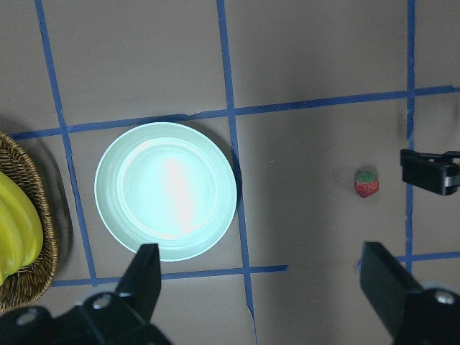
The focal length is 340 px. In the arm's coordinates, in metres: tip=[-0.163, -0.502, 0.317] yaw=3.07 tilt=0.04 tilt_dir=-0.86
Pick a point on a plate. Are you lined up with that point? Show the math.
Plate: pixel (165, 186)
Where the gripper would land: (254, 158)
Error right in the picture: about -0.126 m
Error up in the picture: about -0.038 m
Picture right, in the arm's axes = (cos(yaw), sin(yaw)) = (cos(3.07), sin(3.07)) = (-0.997, 0.072)
Picture up, in the arm's axes = (-sin(yaw), cos(yaw)) = (-0.072, -0.997)
Move = error right * picture right + error up * picture up = -0.126 * (-0.997, 0.072) + (-0.038) * (-0.072, -0.997) = (0.128, 0.029) m
New position = tip + move = (-0.163, -0.502) + (0.128, 0.029) = (-0.035, -0.473) m
Distance to move = sqrt(0.128^2 + 0.029^2) = 0.131 m
Lined up (within 0.02 m)? 0.131 >= 0.02, so no
